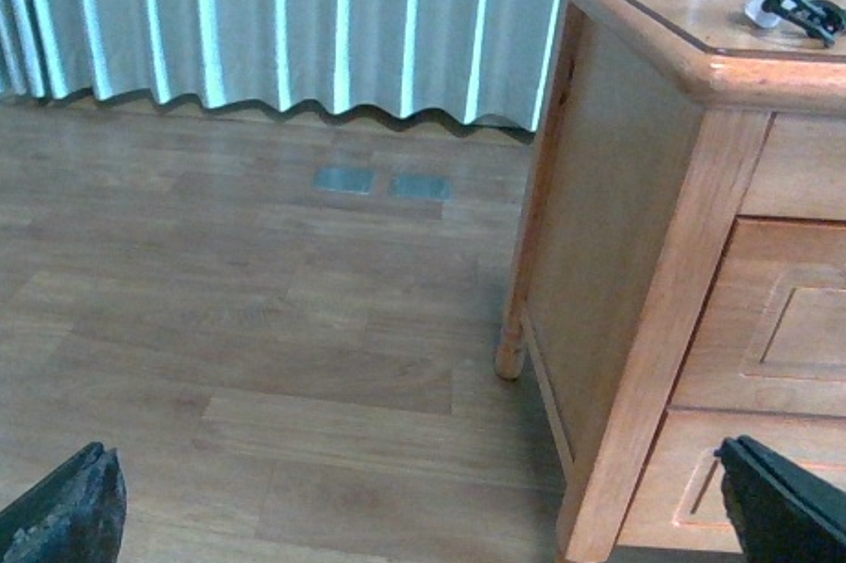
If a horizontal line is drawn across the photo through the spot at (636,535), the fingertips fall above it.
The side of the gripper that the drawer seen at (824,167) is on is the right.
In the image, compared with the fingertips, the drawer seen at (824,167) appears higher.
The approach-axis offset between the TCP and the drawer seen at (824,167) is 32.4 centimetres.
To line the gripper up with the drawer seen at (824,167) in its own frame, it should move 26.6 centimetres right and 6.2 centimetres down.
